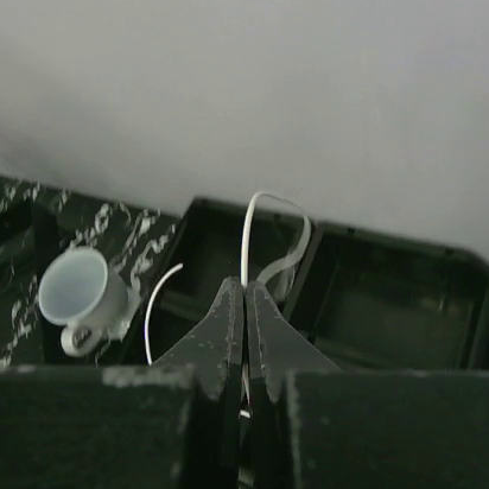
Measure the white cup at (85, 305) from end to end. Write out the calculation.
Real size ≈ 9.9 cm
Opposite edges: (51, 264), (108, 332)
Size in pixels = sqrt((108 - 51)^2 + (332 - 264)^2) = 89 px
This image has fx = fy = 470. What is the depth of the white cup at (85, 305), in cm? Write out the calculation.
Depth = focal length * real size / size in pixels = 470 * 9.9 / 89 = 52.3 cm
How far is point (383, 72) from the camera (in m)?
0.267
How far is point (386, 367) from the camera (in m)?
0.376
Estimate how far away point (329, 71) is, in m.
0.283
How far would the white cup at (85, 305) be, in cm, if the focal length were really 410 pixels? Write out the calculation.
Depth = focal length * real size / size in pixels = 410 * 9.9 / 89 = 45.6 cm
